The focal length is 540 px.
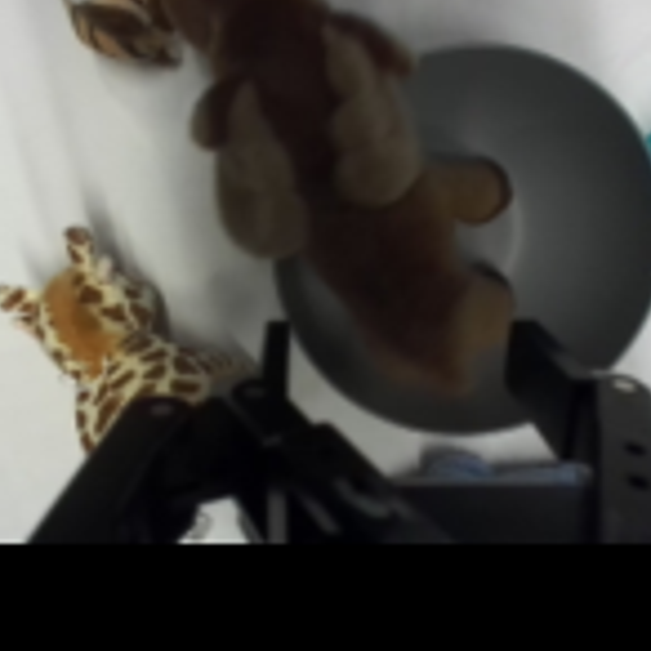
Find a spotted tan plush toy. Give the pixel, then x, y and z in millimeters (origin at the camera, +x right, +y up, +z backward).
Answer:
[100,341], at (-104, -7, -248)

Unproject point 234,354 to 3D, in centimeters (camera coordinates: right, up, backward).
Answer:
(-5.3, -1.6, -31.1)

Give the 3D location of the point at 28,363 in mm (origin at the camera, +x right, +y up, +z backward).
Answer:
(-170, -21, -308)

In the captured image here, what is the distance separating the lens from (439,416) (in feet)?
0.892

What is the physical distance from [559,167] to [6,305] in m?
0.283

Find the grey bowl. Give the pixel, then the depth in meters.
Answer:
(590,189), 0.268 meters

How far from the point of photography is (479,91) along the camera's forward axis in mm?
249

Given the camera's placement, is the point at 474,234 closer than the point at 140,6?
No

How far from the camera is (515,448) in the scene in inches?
13.19

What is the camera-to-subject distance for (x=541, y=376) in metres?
0.136

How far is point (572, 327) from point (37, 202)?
292 mm

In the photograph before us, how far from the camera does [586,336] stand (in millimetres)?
277

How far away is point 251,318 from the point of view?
12.08 inches

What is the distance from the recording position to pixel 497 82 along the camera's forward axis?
241 millimetres

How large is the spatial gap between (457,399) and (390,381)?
35mm

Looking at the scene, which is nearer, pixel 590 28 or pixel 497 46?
pixel 497 46

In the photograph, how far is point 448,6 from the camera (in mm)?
268

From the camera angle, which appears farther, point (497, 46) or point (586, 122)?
point (586, 122)

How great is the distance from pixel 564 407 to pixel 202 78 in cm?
23.9

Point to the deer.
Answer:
(345, 167)
